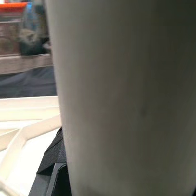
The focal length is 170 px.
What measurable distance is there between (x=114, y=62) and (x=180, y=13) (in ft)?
0.056

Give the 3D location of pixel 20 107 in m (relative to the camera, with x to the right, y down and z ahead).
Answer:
(-0.136, 0.017, 0.292)

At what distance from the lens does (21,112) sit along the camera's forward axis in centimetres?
29.1

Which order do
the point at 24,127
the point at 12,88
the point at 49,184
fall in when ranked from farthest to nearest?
1. the point at 12,88
2. the point at 24,127
3. the point at 49,184

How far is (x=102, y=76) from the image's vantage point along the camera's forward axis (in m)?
0.044

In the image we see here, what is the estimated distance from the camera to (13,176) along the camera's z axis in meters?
0.202

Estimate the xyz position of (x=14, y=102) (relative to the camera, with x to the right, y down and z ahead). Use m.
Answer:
(-0.146, 0.008, 0.292)

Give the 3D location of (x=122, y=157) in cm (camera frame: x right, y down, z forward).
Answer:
(0.8, 1.9, 5.2)

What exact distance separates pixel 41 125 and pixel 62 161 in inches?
8.45

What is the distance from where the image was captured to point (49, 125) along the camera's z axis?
0.271m

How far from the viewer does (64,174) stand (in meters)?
0.064

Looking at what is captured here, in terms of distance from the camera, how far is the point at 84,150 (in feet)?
0.189

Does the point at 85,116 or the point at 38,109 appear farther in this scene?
the point at 38,109

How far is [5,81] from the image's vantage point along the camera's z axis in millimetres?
423

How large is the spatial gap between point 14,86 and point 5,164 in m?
0.235

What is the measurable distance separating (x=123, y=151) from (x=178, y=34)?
3.6 cm

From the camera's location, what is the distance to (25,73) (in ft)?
1.494

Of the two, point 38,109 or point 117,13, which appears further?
point 38,109

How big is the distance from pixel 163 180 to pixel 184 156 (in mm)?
11

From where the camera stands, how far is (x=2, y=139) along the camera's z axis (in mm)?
238

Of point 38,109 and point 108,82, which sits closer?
point 108,82

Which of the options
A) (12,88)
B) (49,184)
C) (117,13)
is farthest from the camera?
(12,88)
